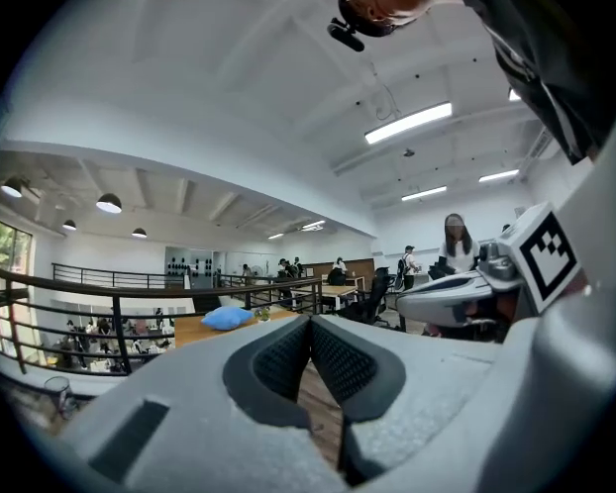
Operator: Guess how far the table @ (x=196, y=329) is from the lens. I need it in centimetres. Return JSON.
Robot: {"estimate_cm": 84.8}
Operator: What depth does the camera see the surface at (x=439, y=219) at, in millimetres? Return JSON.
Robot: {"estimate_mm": 4043}
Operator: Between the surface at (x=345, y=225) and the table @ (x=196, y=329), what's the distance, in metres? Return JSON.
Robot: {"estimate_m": 3.316}
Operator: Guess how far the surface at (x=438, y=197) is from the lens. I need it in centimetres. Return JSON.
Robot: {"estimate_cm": 404.4}
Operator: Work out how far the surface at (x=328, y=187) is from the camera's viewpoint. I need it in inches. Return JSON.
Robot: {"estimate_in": 123.7}
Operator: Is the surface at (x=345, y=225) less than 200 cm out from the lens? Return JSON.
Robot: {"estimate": false}
